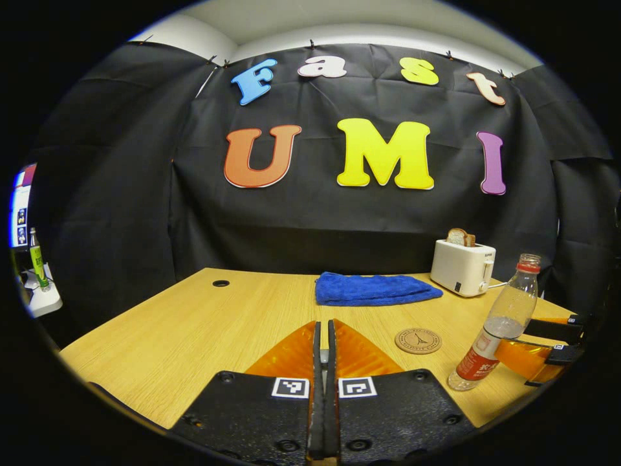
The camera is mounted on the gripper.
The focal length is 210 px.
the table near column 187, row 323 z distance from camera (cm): 33
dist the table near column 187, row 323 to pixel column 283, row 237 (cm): 44
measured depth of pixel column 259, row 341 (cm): 30
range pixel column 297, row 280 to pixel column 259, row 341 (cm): 34
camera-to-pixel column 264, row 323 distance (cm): 37
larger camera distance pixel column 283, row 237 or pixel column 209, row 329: pixel column 283, row 237
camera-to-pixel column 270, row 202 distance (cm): 69
